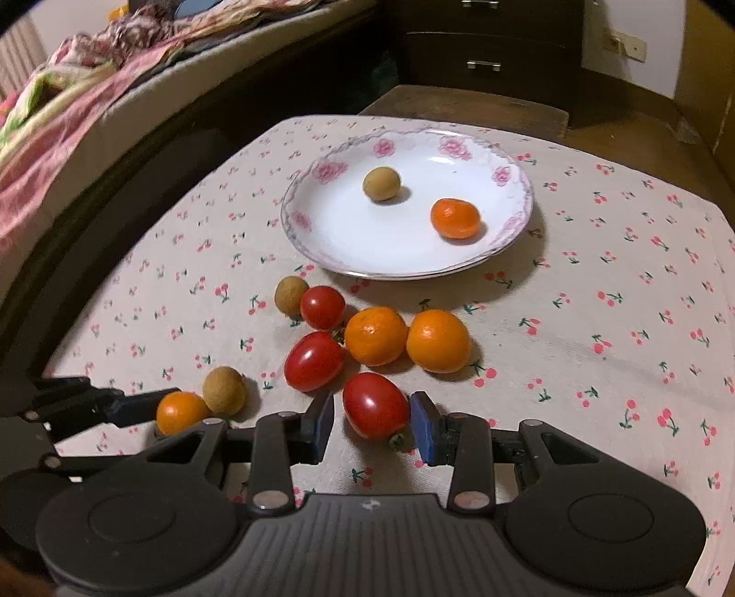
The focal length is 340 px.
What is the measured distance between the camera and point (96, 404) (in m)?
0.143

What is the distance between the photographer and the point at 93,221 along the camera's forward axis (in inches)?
11.35

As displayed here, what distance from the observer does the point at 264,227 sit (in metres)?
0.289

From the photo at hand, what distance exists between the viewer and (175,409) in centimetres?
17.1

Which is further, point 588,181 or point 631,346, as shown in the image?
point 588,181

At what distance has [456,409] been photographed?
0.179 meters

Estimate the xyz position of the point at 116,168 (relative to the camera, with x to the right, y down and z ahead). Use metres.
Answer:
(-0.315, -0.188, 0.306)

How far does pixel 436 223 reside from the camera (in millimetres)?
230

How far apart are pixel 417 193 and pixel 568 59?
85.4 cm

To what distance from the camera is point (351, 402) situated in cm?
16.7

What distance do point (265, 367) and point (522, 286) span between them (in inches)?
6.98

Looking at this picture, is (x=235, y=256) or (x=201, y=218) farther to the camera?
(x=201, y=218)

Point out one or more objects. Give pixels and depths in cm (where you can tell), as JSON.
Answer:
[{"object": "bed", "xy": [69, 101]}, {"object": "wooden stool", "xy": [464, 107], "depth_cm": 39.7}, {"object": "dark dresser", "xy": [486, 41], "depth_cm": 67.5}, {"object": "white flowered plate", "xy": [321, 225], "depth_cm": 26.0}, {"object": "red tomato", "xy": [375, 404], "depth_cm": 16.0}]

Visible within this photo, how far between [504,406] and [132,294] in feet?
1.088

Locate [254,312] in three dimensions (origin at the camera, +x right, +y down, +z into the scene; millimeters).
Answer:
(-84, -5, 240)

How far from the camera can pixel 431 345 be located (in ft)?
0.567

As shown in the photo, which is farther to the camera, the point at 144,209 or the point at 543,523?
the point at 144,209

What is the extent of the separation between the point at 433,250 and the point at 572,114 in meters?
0.949
